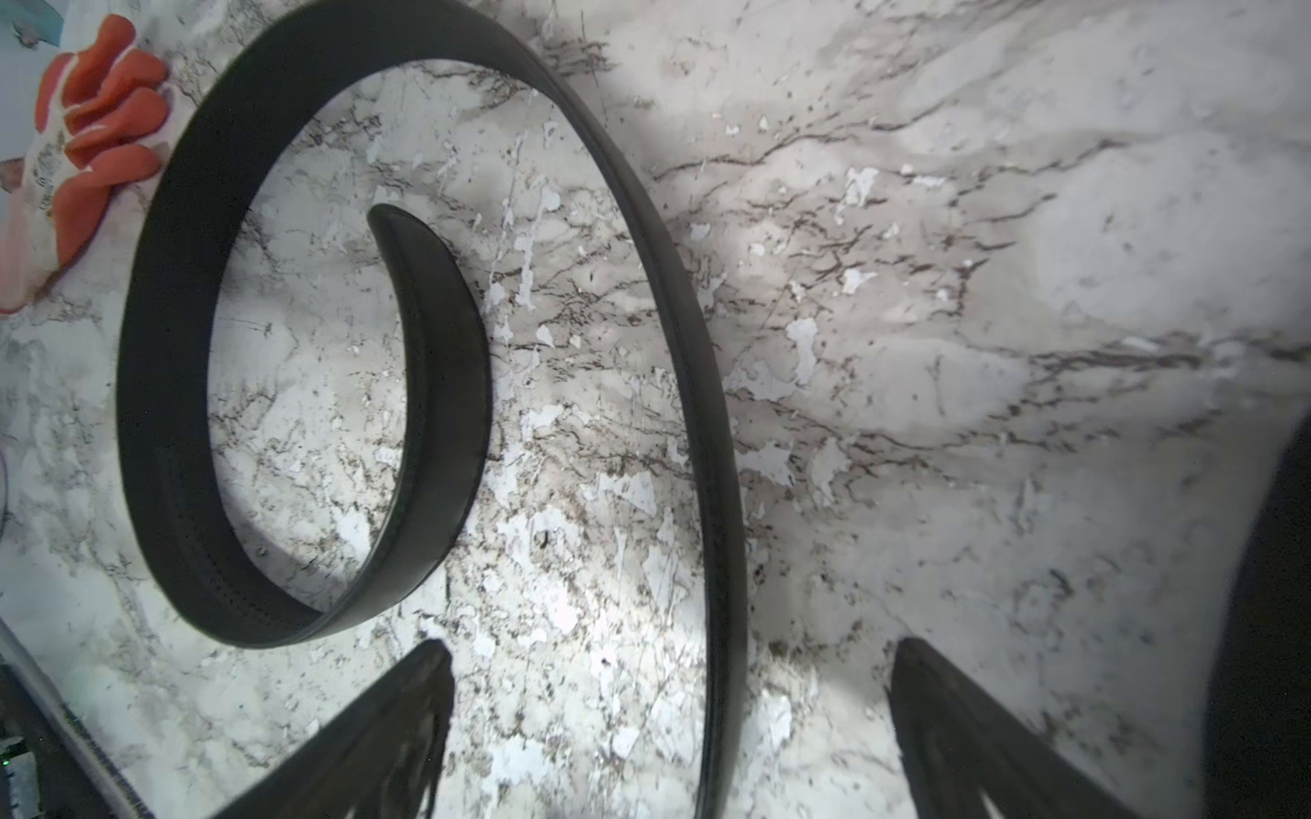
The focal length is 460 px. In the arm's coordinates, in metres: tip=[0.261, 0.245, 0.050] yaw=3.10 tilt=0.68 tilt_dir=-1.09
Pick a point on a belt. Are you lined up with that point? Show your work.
Belt: pixel (334, 41)
Going straight down, the gripper lands at: (718, 604)
Error right in the image ≈ -0.168 m
Error up in the image ≈ 0.210 m
Image right, in the arm's axes = (cos(yaw), sin(yaw)) = (cos(3.10), sin(3.10)) = (-0.999, 0.042)
Image up, in the arm's axes = (-sin(yaw), cos(yaw)) = (-0.042, -0.999)
Move = error right × image right + error up × image up = -0.168 × (-0.999, 0.042) + 0.210 × (-0.042, -0.999) = (0.159, -0.217) m
Goal = tip + move = (0.261, 0.245) + (0.159, -0.217) = (0.420, 0.028) m
Length of the move = √(0.159² + (-0.217)²) = 0.269 m
Lined up (within 0.02 m)? 0.269 ≥ 0.02, so no
